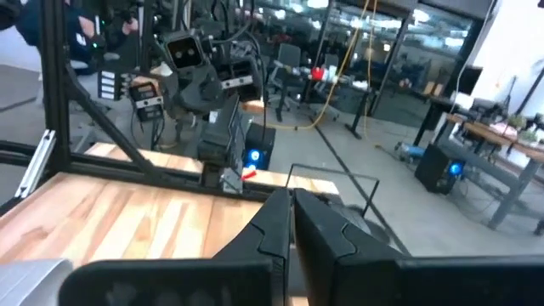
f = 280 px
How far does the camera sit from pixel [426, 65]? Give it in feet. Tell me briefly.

Looking through the camera, pixel [426, 65] is about 16.4 feet away.

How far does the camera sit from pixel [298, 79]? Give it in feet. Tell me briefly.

Looking through the camera, pixel [298, 79] is about 15.1 feet away.

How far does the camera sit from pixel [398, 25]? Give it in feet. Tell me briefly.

Looking through the camera, pixel [398, 25] is about 15.6 feet away.

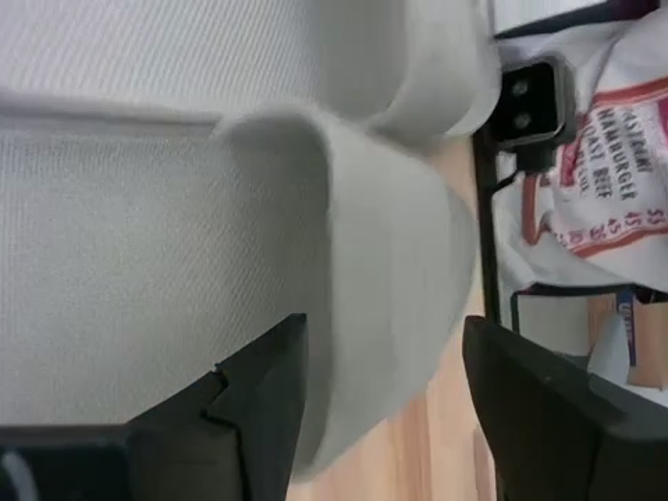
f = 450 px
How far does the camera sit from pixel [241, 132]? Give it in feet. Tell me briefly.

Looking through the camera, pixel [241, 132] is about 0.4 feet away.

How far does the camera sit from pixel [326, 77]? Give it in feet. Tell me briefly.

Looking through the camera, pixel [326, 77] is about 0.5 feet away.

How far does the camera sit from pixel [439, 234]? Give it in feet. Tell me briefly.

Looking through the camera, pixel [439, 234] is about 0.5 feet away.

